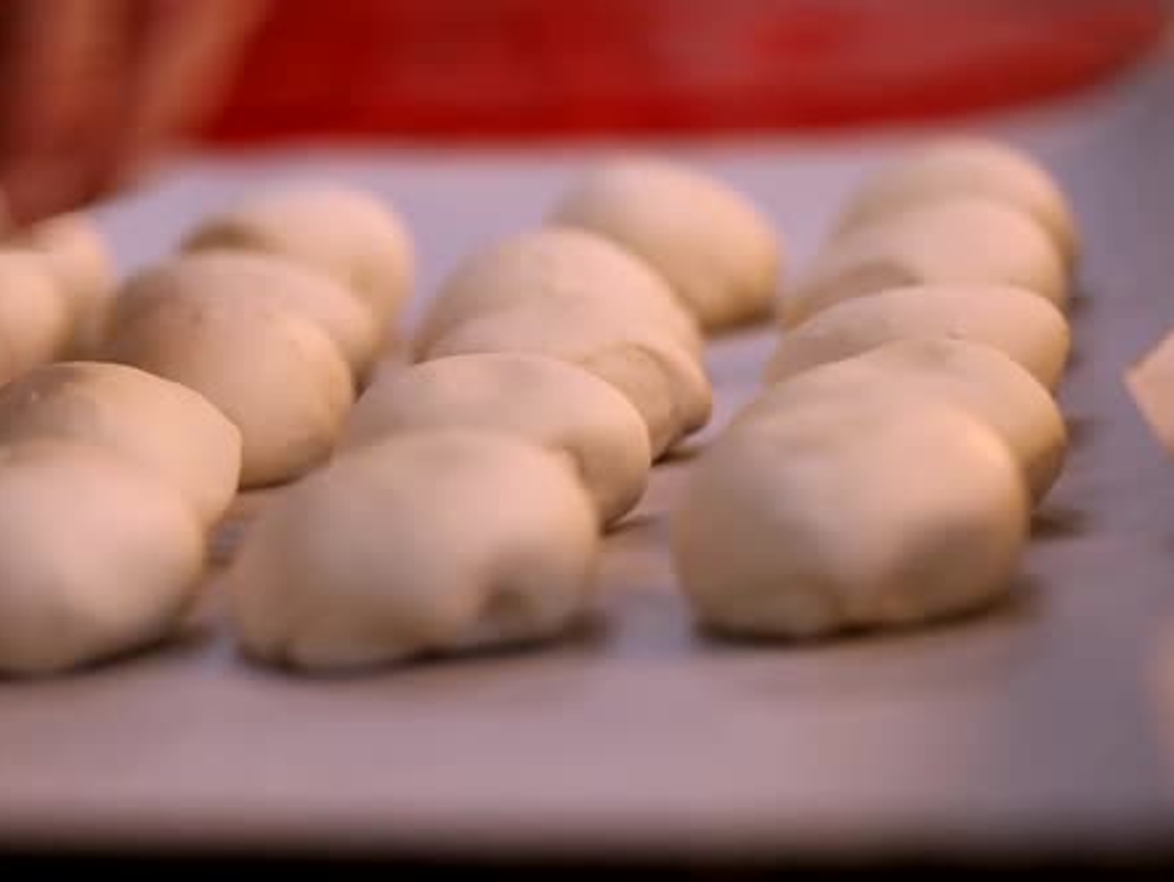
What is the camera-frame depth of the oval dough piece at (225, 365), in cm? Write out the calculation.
Edges: (156, 305), (324, 459)
Physical span parallel to the image plane ≈ 4.0 cm
Apparent span = sqrt((324 - 156)^2 + (459 - 305)^2) = 228 px
Focal length ≈ 4290 px
Depth = focal length * physical span / apparent span = 4290 * 4.0 / 228 = 75.3 cm
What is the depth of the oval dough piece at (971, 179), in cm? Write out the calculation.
Edges: (844, 204), (1079, 242)
Physical span parallel to the image plane ≈ 4.8 cm
Apparent span = sqrt((1079 - 844)^2 + (242 - 204)^2) = 238 px
Depth = focal length * physical span / apparent span = 4290 * 4.8 / 238 = 86.5 cm
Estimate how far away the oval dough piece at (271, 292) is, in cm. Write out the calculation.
Edges: (123, 287), (382, 336)
Physical span parallel to the image plane ≈ 4.9 cm
Apparent span = sqrt((382 - 123)^2 + (336 - 287)^2) = 264 px
Depth = focal length * physical span / apparent span = 4290 * 4.9 / 264 = 79.6 cm
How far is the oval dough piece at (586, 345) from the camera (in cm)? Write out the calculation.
Edges: (453, 325), (702, 427)
Physical span parallel to the image plane ≈ 4.7 cm
Apparent span = sqrt((702 - 453)^2 + (427 - 325)^2) = 269 px
Depth = focal length * physical span / apparent span = 4290 * 4.7 / 269 = 75.0 cm
